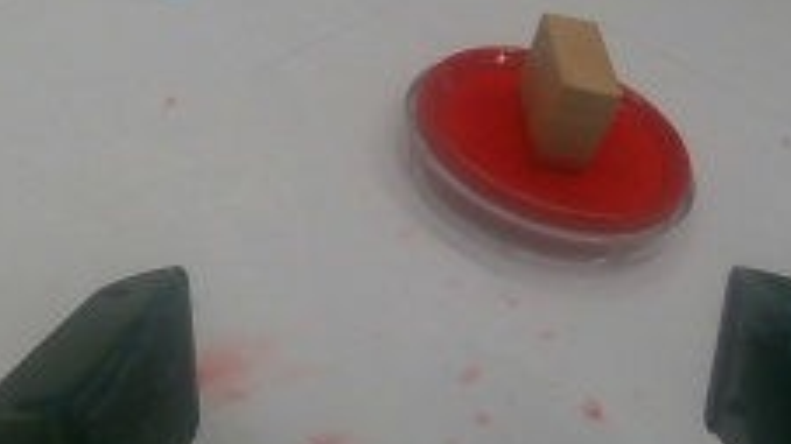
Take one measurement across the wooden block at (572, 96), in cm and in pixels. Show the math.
Physical span ≈ 3.9 cm
Edge pixels: (572, 19), (572, 169)
Span in pixels = 169 − 19 = 150 px
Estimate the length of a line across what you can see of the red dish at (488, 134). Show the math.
Physical span ≈ 7.5 cm
Edge pixels: (410, 107), (686, 208)
Span in pixels = √((686 − 410)² + (208 − 107)²) = 294 px
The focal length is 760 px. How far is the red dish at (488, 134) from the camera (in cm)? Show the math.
Depth = focal length × physical span / span in pixels = 760 × 7.5 / 294 = 19.4 cm
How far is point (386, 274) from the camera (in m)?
0.175
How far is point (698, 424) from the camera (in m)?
0.165
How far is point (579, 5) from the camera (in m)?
0.295
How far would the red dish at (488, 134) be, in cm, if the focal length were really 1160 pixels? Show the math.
Depth = focal length × physical span / span in pixels = 1160 × 7.5 / 294 = 29.6 cm
